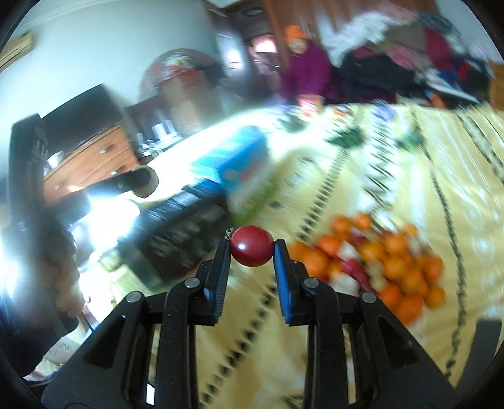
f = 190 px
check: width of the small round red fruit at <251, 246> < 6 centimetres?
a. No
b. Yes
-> b.
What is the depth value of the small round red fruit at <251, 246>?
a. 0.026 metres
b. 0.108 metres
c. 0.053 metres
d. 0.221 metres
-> b.
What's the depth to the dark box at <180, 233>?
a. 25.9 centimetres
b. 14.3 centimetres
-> a.
